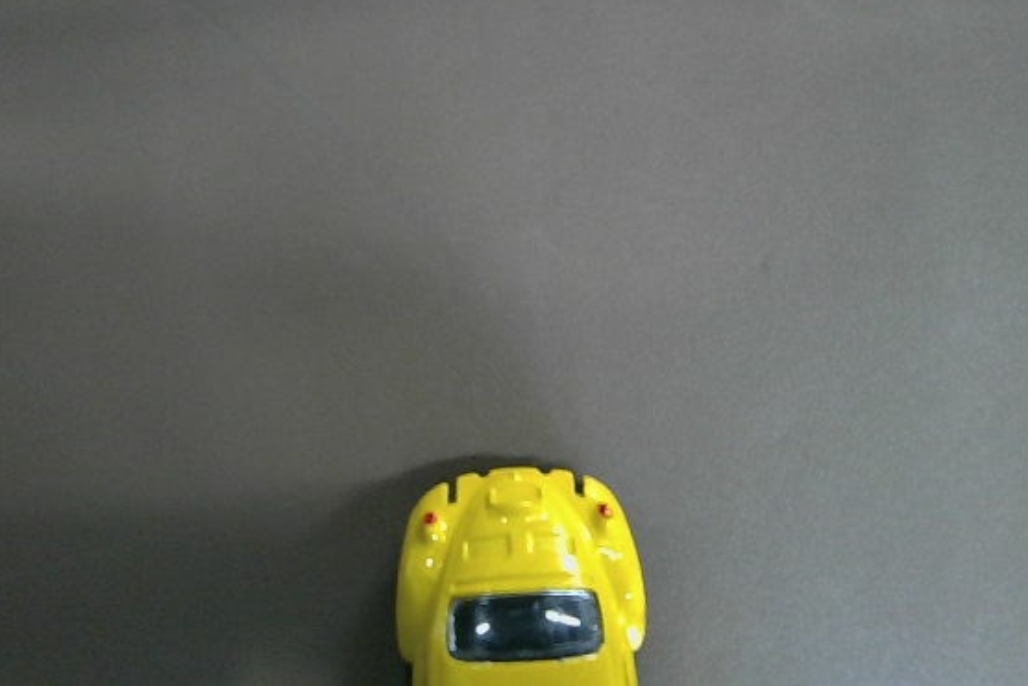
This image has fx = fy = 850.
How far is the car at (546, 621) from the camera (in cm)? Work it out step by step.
Real size: about 4.6 cm
Edges: (396, 621), (644, 621)
Size in the image = 644 - 396 = 248 px
Depth = focal length * real size / size in the image = 850 * 4.6 / 248 = 15.8 cm
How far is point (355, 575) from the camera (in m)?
0.178
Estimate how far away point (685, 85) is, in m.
0.171
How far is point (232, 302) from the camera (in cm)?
17.2
